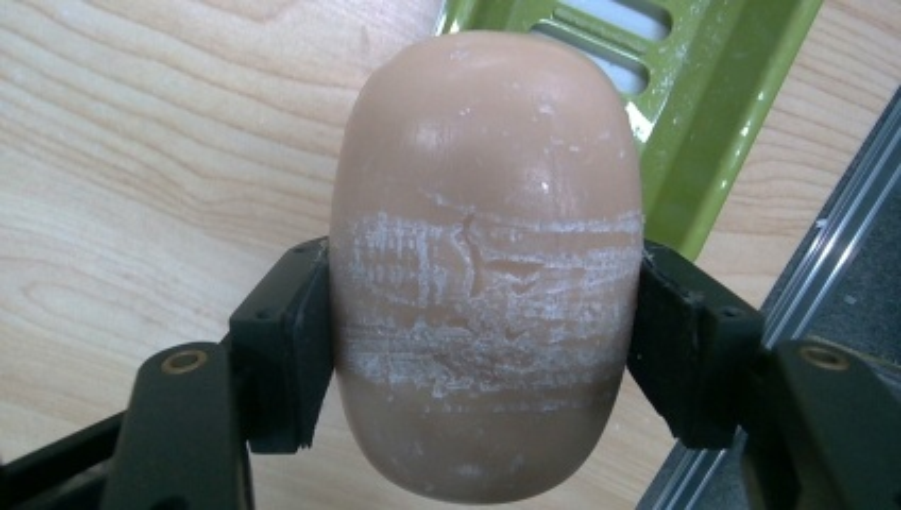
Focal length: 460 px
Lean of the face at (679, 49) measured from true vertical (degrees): 82
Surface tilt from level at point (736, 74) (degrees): 90
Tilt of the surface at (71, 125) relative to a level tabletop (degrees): 0
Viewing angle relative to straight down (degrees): 14
